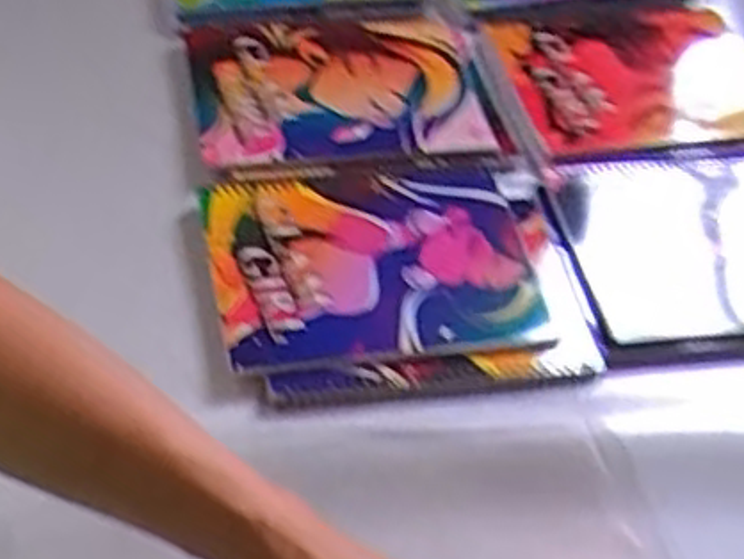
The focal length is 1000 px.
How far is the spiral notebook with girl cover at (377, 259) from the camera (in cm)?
62.1
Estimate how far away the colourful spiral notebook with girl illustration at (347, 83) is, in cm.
70.6
